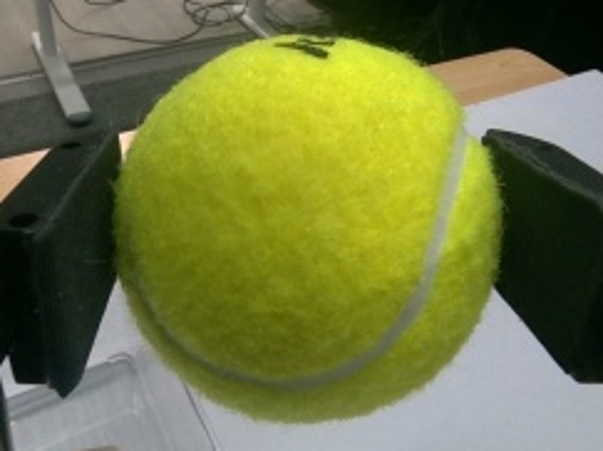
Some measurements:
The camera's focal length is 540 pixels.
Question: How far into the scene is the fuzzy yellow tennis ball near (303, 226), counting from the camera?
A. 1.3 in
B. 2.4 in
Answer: B

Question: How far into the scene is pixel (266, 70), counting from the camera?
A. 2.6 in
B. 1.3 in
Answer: A

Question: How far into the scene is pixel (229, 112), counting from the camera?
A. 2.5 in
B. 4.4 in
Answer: A

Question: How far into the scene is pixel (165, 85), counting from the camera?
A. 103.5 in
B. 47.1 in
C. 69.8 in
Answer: C

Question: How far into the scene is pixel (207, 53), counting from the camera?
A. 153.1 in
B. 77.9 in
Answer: B

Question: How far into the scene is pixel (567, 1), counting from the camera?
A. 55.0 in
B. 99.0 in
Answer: A

